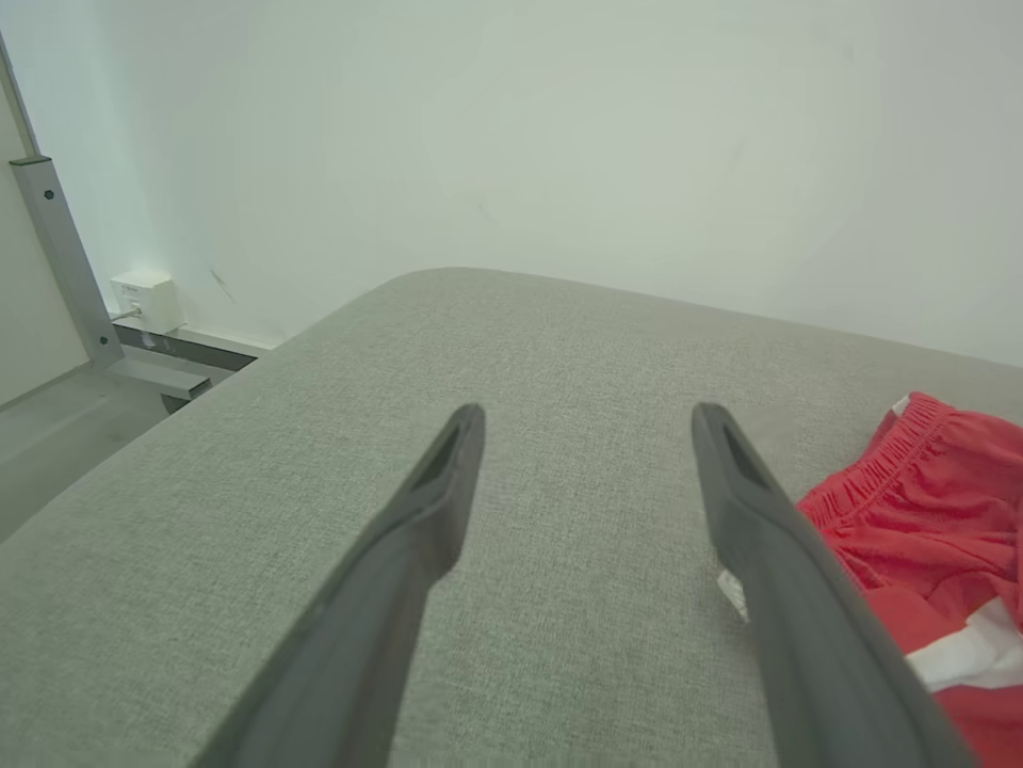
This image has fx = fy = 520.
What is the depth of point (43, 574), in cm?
21.4
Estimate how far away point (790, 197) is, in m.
0.600
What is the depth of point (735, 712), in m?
0.189
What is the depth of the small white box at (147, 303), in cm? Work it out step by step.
Physical span ≈ 10.4 cm
Edges: (139, 272), (156, 333)
Span in pixels = √((156 − 139)² + (333 − 272)²) = 63 px
Distance from the camera = focal length × physical span / span in pixels = 520 × 10.4 / 63 = 85.8 cm
